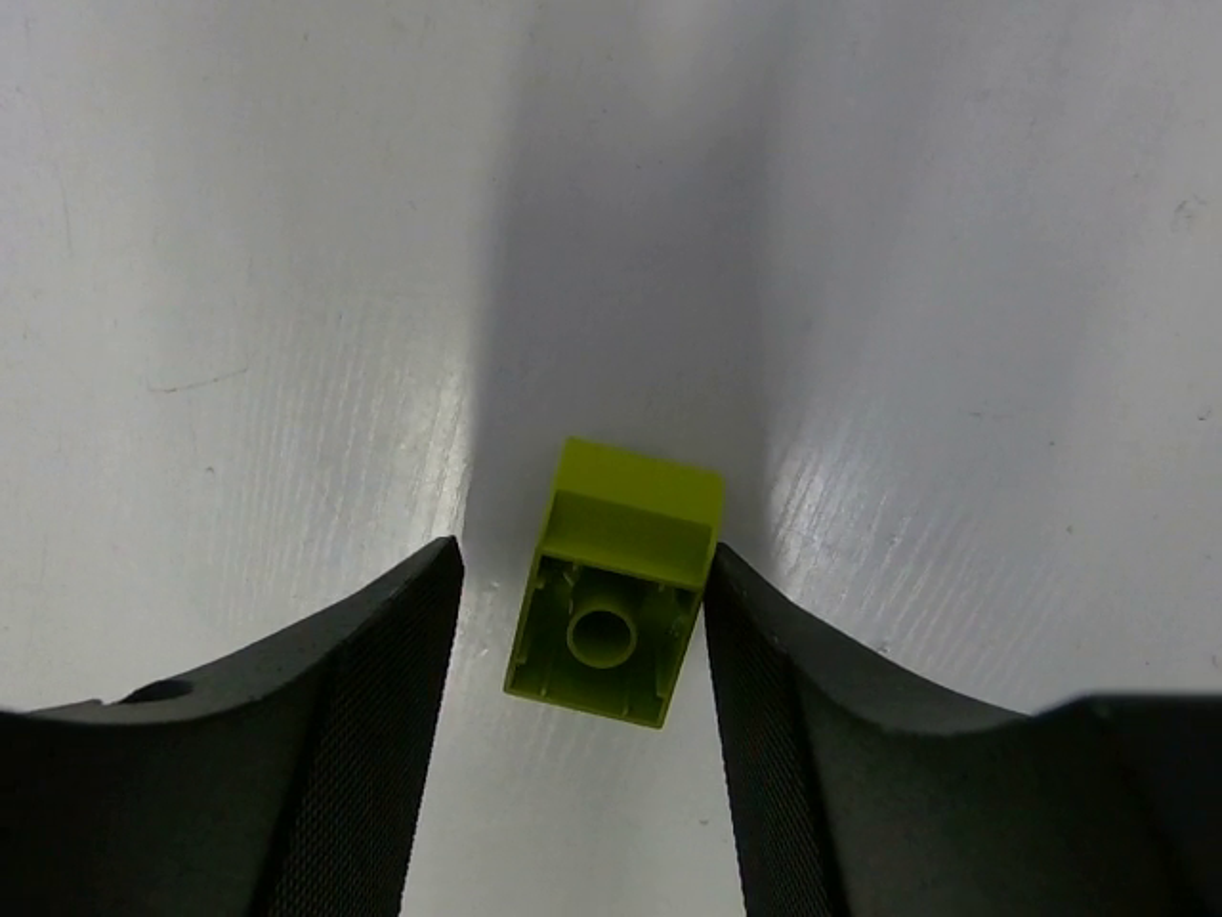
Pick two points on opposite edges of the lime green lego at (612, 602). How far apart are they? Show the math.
True size ~ 5.0 cm
Edge pixels: (585, 712), (648, 458)
Apparent size = sqrt((648 - 585)**2 + (712 - 458)**2) = 262 px
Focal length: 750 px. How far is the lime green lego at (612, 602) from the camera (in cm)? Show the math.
Depth = focal length * true size / apparent size = 750 * 5.0 / 262 = 14.3 cm
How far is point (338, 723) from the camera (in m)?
0.084
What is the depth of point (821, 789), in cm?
6.6
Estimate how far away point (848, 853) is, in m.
0.063
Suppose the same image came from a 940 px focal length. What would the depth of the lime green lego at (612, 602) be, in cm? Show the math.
Depth = focal length * true size / apparent size = 940 * 5.0 / 262 = 17.9 cm
